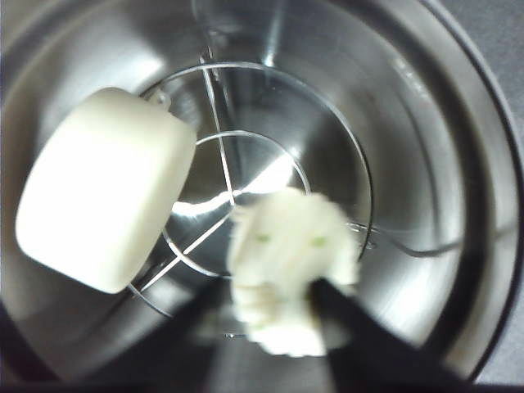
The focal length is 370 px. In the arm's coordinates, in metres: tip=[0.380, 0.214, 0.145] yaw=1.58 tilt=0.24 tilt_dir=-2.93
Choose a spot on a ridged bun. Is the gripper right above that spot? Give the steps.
Ridged bun: pixel (291, 271)
Spot straight below the gripper: (271, 284)
Gap right in the picture: about 0.006 m
Gap up in the picture: about 0.009 m
Picture right, in the arm's axes = (cos(yaw), sin(yaw)) = (cos(1.58), sin(1.58)) = (-0.009, 1.000)
Picture up, in the arm's axes = (-sin(yaw), cos(yaw)) = (-1.000, -0.009)
Move = gap right * picture right + gap up * picture up = 0.006 * (-0.009, 1.000) + 0.009 * (-1.000, -0.009) = (-0.009, 0.006) m
New position = tip + move = (0.380, 0.214) + (-0.009, 0.006) = (0.371, 0.220) m
Distance to move = sqrt((-0.009)^2 + 0.006^2) = 0.011 m
Lined up (within 0.02 m)? 0.011 < 0.02, so yes
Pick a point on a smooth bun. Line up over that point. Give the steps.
Smooth bun: pixel (102, 188)
Spot straight below the gripper: (271, 284)
Gap right in the picture: about -0.045 m
Gap up in the picture: about 0.033 m
Picture right, in the arm's axes = (cos(yaw), sin(yaw)) = (cos(1.58), sin(1.58)) = (-0.009, 1.000)
Picture up, in the arm's axes = (-sin(yaw), cos(yaw)) = (-1.000, -0.009)
Move = gap right * picture right + gap up * picture up = -0.045 * (-0.009, 1.000) + 0.033 * (-1.000, -0.009) = (-0.033, -0.045) m
New position = tip + move = (0.380, 0.214) + (-0.033, -0.045) = (0.347, 0.169) m
Distance to move = sqrt((-0.033)^2 + (-0.045)^2) = 0.056 m
Already lined up (within 0.02 m)? 0.056 >= 0.02, so no
